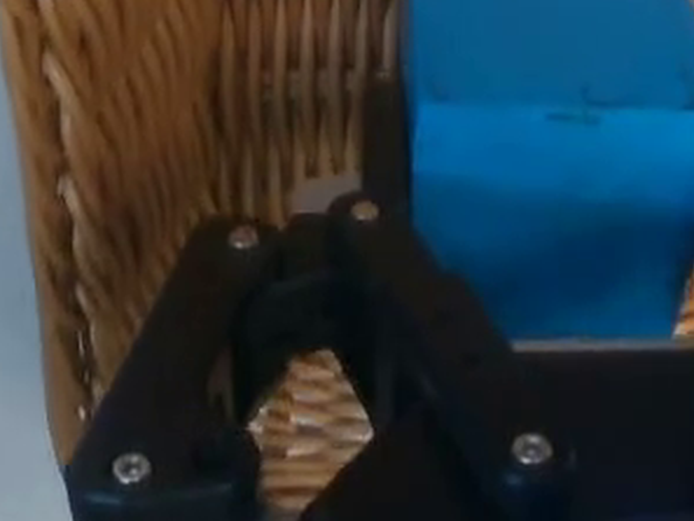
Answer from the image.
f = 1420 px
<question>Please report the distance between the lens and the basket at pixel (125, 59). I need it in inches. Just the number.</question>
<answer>9.8</answer>
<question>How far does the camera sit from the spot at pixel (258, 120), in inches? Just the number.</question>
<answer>11.5</answer>
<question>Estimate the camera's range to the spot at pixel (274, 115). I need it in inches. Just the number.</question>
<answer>11.5</answer>
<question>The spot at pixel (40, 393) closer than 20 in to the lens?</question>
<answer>Yep.</answer>
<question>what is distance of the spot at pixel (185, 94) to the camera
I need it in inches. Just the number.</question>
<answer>10.9</answer>
